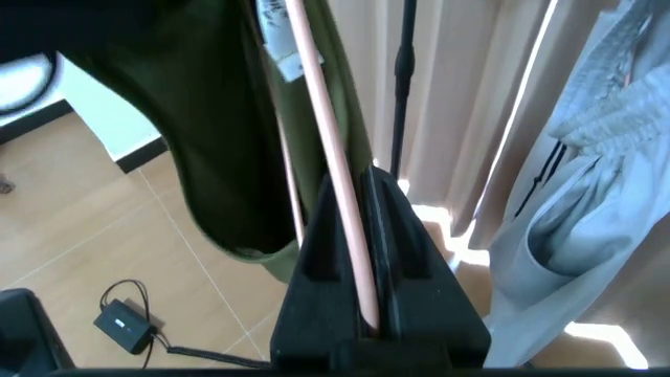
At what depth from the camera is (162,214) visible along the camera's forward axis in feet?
4.760

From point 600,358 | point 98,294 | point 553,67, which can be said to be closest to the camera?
point 553,67

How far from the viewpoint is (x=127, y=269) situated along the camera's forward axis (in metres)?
1.323

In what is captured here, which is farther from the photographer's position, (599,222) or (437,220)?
(437,220)

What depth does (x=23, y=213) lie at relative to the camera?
1.581m

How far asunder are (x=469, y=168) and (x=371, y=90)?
0.388 metres

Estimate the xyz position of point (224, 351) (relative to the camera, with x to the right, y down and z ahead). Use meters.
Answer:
(-0.353, 0.513, 1.092)

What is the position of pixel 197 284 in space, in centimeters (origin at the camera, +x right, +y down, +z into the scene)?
(-50.1, 33.8, 124.3)

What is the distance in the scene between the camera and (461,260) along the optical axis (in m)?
1.199

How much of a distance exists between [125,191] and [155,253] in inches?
16.54

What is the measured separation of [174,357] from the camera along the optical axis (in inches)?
43.41

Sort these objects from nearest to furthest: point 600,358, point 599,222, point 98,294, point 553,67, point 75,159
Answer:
point 599,222
point 553,67
point 600,358
point 98,294
point 75,159

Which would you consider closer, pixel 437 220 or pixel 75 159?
pixel 437 220

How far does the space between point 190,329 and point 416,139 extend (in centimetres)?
98.5

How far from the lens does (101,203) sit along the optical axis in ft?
5.050

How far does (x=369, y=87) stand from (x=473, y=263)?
27.29 inches

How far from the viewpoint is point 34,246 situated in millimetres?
1455

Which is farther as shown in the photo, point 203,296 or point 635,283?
point 203,296

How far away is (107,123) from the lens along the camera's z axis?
1.529m

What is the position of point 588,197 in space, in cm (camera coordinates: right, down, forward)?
(23.1, 0.4, 30.6)

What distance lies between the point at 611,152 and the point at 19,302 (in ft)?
2.243

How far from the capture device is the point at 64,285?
1.322 metres

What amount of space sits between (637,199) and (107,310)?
142.2cm
